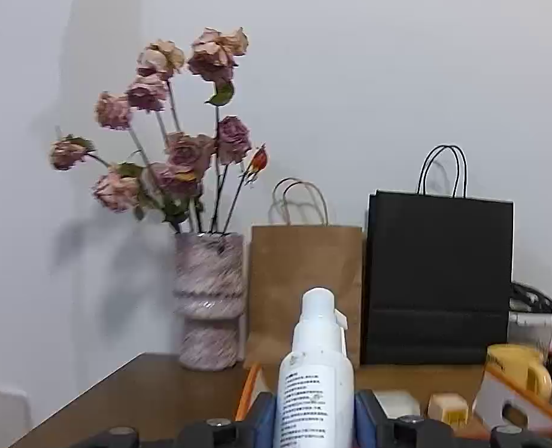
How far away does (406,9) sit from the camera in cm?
85.6

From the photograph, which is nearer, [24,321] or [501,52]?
[501,52]

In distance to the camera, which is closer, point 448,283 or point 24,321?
point 448,283

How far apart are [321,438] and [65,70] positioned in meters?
1.060

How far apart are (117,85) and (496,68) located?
0.813 metres

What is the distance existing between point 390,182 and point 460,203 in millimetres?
160

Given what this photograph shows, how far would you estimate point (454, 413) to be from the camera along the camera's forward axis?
50.2 cm

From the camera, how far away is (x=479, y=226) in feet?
2.359

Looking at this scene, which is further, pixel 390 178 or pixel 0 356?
pixel 0 356

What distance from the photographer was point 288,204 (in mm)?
864

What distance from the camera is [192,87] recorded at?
0.898m

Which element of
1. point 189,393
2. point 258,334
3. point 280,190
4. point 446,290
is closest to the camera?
point 189,393

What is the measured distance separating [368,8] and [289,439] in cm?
93.3

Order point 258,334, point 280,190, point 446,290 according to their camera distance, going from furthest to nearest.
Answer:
point 280,190 > point 258,334 > point 446,290

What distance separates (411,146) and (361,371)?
0.472m

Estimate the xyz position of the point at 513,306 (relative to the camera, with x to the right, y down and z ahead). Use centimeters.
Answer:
(42.7, 13.9, 71.7)

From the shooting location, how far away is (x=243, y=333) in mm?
834

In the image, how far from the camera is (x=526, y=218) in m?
0.816

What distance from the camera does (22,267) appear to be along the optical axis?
93.1cm

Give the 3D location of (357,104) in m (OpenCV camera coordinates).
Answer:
(0.156, -0.240, 0.860)

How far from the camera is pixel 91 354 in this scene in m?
0.905

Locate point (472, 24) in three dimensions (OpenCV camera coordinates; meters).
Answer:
(0.410, -0.450, 0.840)

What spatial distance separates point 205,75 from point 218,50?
0.140 feet
